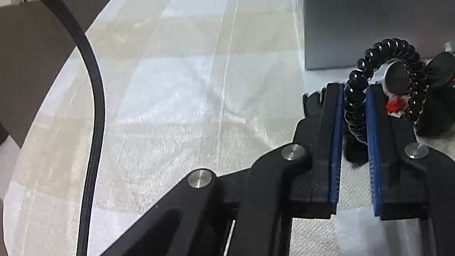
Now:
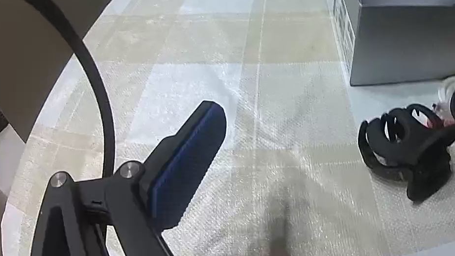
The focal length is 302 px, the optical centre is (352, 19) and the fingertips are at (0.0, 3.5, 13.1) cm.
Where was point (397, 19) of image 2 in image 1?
[341, 8]
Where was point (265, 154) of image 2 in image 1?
[229, 126]
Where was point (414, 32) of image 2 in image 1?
[357, 23]
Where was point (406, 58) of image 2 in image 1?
[354, 43]
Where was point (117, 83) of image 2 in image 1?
[108, 76]
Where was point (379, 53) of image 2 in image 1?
[329, 39]
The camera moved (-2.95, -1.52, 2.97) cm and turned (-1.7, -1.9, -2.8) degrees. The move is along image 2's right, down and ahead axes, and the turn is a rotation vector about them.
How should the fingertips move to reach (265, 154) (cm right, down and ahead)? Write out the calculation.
Same point in image 1: (229, 126)
Lens distortion: large, but it mostly cancels out here
Without the rotation = (229, 126) rotated by (1.7, 1.9, 2.8) degrees = (237, 109)
Disparity in y = 109 − 154 = -45 px
Pixels from centre = 109 − 19 = 90 px
Depth = (focal length × move down − pixels from centre × move ahead) ÷ disparity = (302 × (-1.52) − 90 × 2.97) ÷ (-45) = (-459.04 − 267.3) ÷ (-45) = -726.34 ÷ (-45) = 16.1 cm
Right of the camera ≈ -5.2 cm
Down from the camera ≈ 8.0 cm
From the fingertips = (right, down, depth) − fingertips = (-5.2, 8.0, 16.1) − (0.0, 3.5, 13.1) = (-5.2, 4.5, 3.0) cm
Would closing now pinch that exact spot? no
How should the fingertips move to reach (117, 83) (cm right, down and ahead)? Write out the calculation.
Same point in image 1: (108, 76)
Lens distortion: too large to triangulate
Depth by eye ≈ 17.2 cm
Right of the camera ≈ -17.7 cm
Down from the camera ≈ 4.8 cm
From the fingertips = (right, down, depth) − fingertips = (-17.7, 4.8, 17.2) − (0.0, 3.5, 13.1) = (-17.7, 1.3, 4.1) cm
Would closing now pinch that exact spot? no
